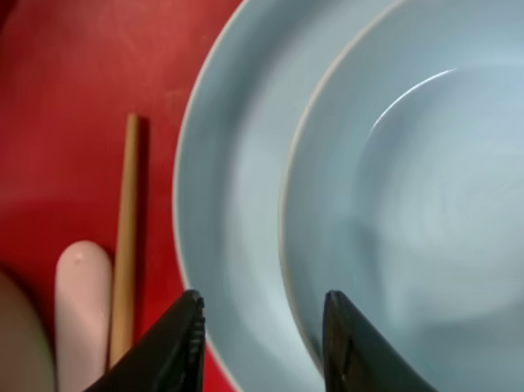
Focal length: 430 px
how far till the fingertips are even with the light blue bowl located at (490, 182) 4.7 cm.
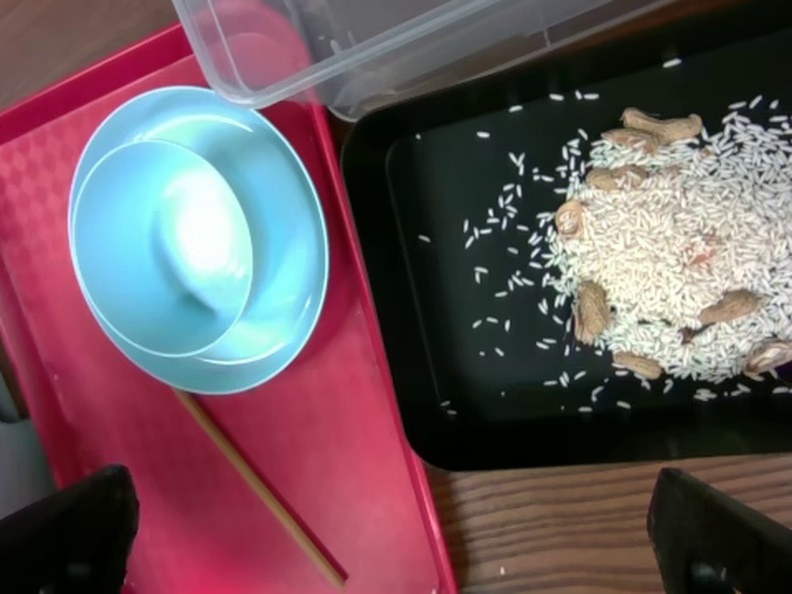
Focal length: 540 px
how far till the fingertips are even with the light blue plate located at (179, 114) 25.7 cm.
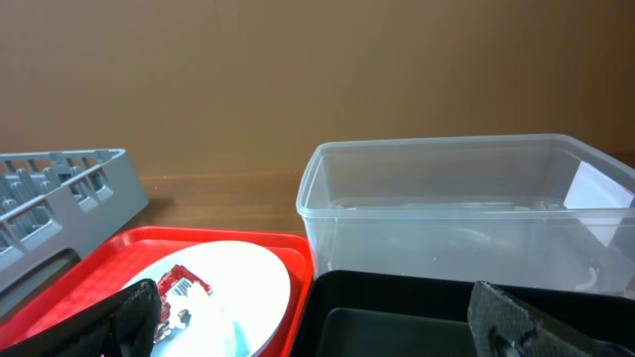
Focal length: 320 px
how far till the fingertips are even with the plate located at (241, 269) 22.4 cm.
